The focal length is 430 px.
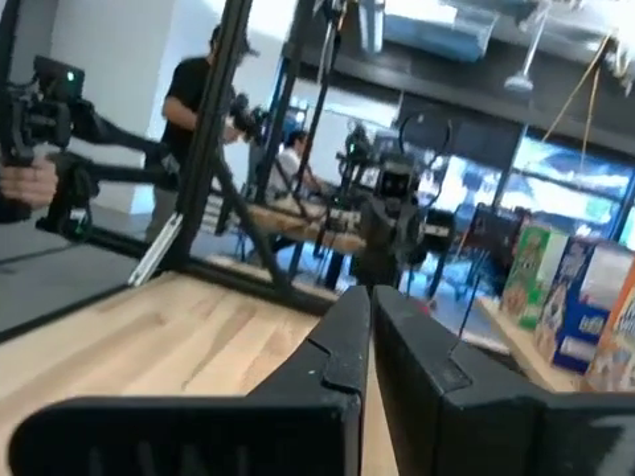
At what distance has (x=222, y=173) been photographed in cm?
80.3

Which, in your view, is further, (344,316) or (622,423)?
(344,316)

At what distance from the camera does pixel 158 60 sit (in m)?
3.679

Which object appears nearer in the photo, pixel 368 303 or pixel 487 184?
pixel 368 303

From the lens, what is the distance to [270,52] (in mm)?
4091

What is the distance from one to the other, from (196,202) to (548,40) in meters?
4.486

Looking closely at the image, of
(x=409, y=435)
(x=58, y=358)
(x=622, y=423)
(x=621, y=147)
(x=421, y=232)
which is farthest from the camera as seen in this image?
(x=621, y=147)

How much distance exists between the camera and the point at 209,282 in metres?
0.827

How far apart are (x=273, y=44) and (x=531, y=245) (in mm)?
4064

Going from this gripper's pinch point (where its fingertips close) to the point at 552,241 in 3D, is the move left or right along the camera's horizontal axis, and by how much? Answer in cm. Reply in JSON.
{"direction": "right", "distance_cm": 25.0}

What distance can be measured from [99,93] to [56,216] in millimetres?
3482

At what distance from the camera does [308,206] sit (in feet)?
7.600

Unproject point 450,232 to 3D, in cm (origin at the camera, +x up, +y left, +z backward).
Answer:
(0.9, -19.3, -61.6)

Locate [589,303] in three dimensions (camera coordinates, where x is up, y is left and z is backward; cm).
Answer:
(-5.9, -24.4, -37.1)

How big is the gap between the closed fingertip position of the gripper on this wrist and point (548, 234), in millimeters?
454

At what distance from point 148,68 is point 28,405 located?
12.682 ft

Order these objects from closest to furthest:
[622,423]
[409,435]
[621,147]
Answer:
[622,423], [409,435], [621,147]

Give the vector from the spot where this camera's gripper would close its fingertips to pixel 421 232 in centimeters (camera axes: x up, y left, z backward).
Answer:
(2.7, -13.2, -49.8)

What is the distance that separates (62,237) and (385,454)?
74.0cm

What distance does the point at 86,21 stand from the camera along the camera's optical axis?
3707mm

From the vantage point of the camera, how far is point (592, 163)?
4370mm

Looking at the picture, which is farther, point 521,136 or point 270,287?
point 521,136

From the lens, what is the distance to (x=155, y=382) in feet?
1.516

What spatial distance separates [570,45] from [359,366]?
5.000m

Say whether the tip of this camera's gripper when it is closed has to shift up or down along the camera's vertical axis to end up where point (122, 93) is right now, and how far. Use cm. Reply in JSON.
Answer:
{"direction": "up", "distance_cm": 127.2}

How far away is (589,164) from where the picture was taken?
4.376m

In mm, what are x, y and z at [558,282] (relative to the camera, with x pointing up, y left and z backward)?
(-46, -249, -429)
